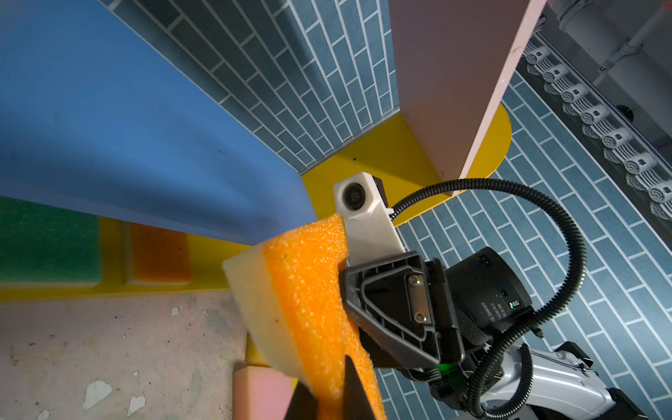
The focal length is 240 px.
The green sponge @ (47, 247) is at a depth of 19 cm.
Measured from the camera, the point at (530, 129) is 72 cm away.
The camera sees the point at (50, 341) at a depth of 19 cm.
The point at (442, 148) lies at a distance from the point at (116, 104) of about 38 cm.
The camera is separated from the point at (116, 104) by 18 cm.
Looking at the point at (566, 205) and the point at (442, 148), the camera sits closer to the point at (442, 148).
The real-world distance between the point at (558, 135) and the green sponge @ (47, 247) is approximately 107 cm.
